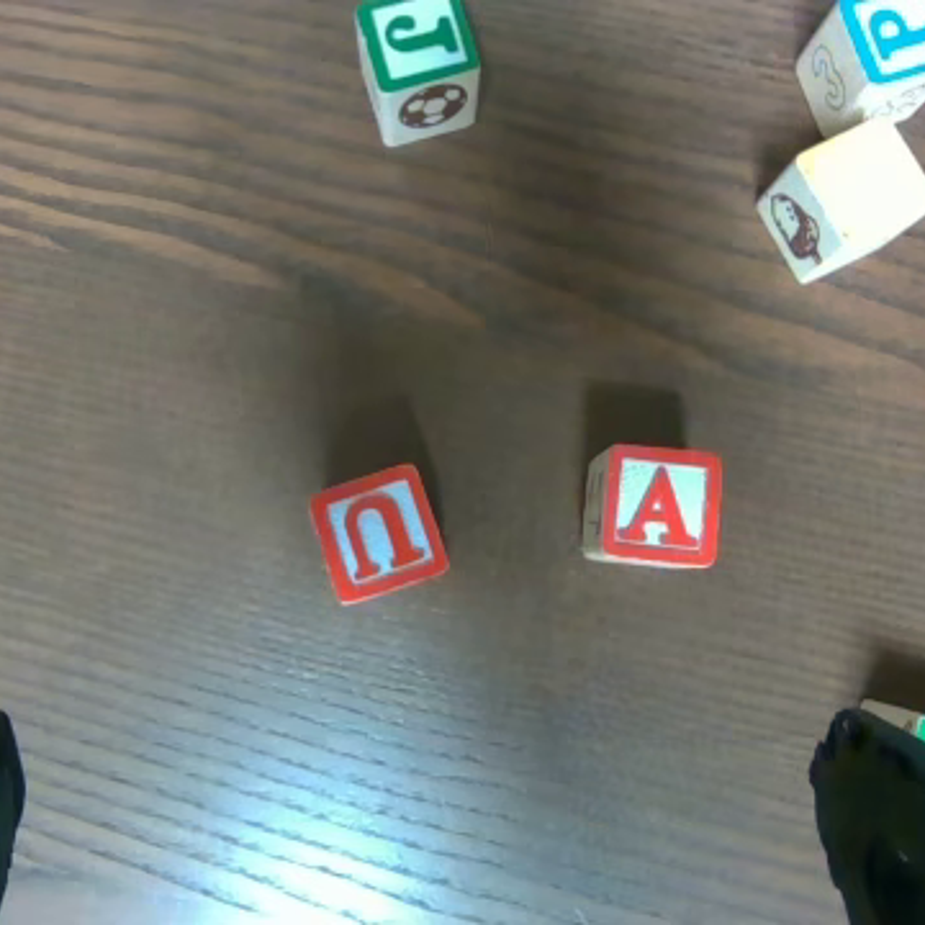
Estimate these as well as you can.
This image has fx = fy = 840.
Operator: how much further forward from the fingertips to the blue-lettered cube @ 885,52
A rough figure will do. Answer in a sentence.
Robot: In the gripper's forward direction, the gap from the tips to the blue-lettered cube @ 885,52 measures 19 cm.
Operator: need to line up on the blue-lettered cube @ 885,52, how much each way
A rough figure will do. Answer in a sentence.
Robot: Depth aside, aligning with the blue-lettered cube @ 885,52 needs a move of 13 cm to the right and 7 cm up.
